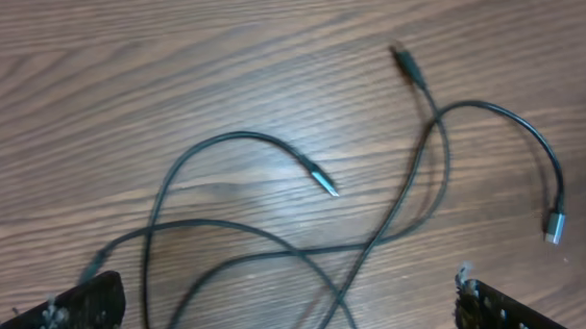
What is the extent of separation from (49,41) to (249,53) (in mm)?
155

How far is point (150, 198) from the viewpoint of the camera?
0.865 feet

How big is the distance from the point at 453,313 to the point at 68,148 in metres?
0.34

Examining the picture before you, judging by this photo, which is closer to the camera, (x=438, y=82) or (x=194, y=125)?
(x=194, y=125)

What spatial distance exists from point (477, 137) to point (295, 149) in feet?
0.55

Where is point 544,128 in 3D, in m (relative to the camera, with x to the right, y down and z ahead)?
(0.239, -0.034, 0.316)

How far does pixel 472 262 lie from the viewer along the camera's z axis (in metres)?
0.29

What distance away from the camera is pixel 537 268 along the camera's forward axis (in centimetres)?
30.0

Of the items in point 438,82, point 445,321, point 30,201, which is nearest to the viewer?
point 30,201

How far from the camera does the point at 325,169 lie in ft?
0.93

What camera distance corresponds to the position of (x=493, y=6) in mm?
324

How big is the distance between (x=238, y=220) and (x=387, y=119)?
0.505 ft

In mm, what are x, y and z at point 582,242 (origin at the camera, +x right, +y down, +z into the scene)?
(271, 73, 309)

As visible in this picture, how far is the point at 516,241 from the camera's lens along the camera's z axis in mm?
300

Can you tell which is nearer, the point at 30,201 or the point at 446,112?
the point at 30,201

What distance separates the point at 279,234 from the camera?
0.27 m

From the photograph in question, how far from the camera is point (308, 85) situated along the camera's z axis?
291mm

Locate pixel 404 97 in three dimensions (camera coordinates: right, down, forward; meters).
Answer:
(0.099, -0.060, 0.301)

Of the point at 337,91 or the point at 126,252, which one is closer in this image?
the point at 126,252

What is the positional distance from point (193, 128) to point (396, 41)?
19.5 cm

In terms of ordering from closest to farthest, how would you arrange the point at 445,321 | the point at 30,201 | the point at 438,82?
the point at 30,201 < the point at 445,321 < the point at 438,82

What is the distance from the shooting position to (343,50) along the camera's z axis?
0.30m

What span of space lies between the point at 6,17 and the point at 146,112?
0.420 feet
